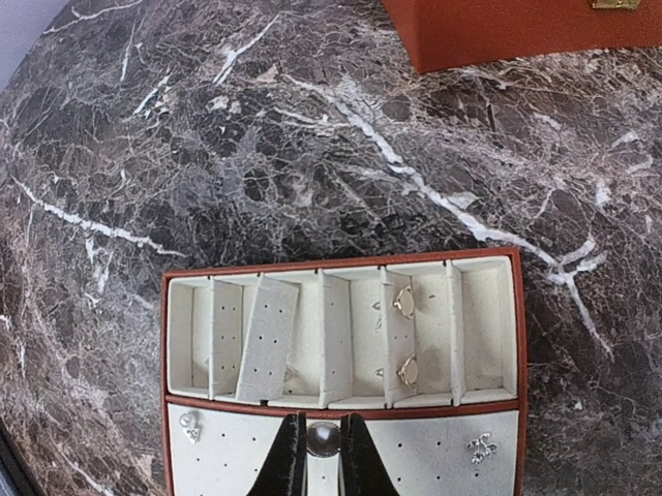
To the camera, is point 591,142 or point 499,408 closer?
point 499,408

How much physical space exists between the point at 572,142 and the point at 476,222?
0.072 metres

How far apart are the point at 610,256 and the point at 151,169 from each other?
0.862 ft

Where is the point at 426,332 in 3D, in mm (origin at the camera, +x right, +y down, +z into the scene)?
(44, 35, 140)

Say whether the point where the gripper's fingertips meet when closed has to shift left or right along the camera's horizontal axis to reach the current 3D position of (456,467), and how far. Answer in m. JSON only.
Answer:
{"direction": "right", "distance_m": 0.049}

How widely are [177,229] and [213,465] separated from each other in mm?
126

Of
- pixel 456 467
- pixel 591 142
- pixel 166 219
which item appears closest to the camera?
pixel 456 467

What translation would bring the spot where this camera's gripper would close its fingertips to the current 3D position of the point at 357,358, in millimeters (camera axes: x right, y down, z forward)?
(15, -6, 52)

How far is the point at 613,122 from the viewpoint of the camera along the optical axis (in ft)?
0.455

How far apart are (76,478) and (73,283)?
0.142 meters

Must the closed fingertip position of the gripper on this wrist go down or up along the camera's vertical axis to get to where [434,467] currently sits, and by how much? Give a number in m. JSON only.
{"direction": "down", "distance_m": 0.028}

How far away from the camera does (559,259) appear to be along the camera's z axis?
135mm

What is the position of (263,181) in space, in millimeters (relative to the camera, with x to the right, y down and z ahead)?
(-30, -35, 182)

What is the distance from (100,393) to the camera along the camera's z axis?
0.180 metres

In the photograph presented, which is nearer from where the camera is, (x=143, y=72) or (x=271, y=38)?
(x=271, y=38)

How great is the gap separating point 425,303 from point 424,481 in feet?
0.237

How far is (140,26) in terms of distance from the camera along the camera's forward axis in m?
0.266

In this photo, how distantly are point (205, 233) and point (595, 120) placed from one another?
0.727 feet

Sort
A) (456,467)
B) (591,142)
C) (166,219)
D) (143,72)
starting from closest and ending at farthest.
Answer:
(456,467) < (591,142) < (166,219) < (143,72)

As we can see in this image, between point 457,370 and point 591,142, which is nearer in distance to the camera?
point 457,370

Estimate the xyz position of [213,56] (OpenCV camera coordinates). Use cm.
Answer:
(-7.7, -13.7, 22.0)

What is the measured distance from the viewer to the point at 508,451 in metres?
0.102

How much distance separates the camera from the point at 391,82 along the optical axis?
17.7 cm

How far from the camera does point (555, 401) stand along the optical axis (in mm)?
121

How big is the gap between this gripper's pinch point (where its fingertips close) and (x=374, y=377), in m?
0.052

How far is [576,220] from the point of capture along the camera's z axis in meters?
0.136

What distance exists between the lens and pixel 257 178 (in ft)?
0.601
